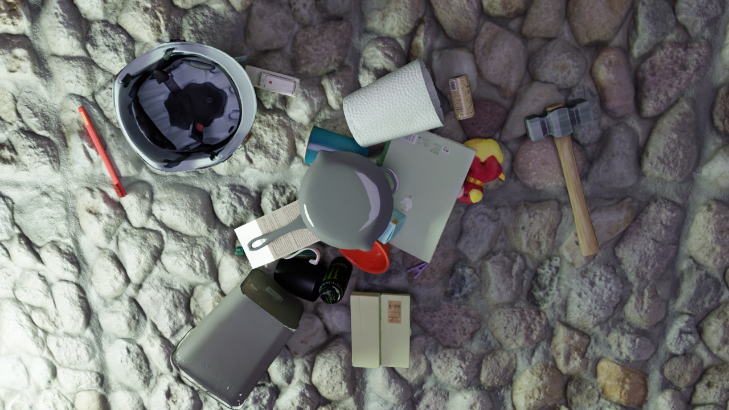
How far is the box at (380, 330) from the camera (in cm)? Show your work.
Endpoints: (377, 292), (377, 368)
True size ≈ 16.9 cm
Size in the image = 368 - 292 = 76 px
Focal length ≈ 520 px
Depth = focal length × true size / size in the image = 520 × 16.9 / 76 = 115.6 cm
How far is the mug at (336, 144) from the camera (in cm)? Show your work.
Endpoints: (308, 139), (367, 155)
True size ≈ 12.5 cm
Size in the image = √((367 - 308)² + (155 - 139)²) = 61 px
Depth = focal length × true size / size in the image = 520 × 12.5 / 61 = 106.6 cm
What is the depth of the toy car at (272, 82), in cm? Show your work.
Endpoints: (245, 70), (299, 84)
True size ≈ 11.2 cm
Size in the image = √((299 - 245)² + (84 - 70)²) = 56 px
Depth = focal length × true size / size in the image = 520 × 11.2 / 56 = 104.0 cm
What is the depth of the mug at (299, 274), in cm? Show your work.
Endpoints: (310, 246), (310, 301)
True size ≈ 12.1 cm
Size in the image = 301 - 246 = 55 px
Depth = focal length × true size / size in the image = 520 × 12.1 / 55 = 114.4 cm
